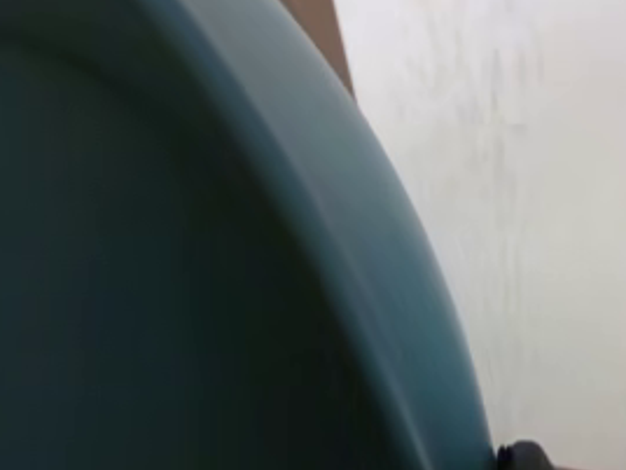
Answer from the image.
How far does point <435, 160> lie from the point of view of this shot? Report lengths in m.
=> 0.771 metres.
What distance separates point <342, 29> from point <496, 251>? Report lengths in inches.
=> 12.7 inches.
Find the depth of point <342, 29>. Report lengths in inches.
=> 26.9 inches.
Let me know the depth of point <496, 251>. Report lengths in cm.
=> 85.5 centimetres.
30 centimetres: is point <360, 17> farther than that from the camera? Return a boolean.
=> True
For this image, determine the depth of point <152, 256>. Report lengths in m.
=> 0.114 metres.
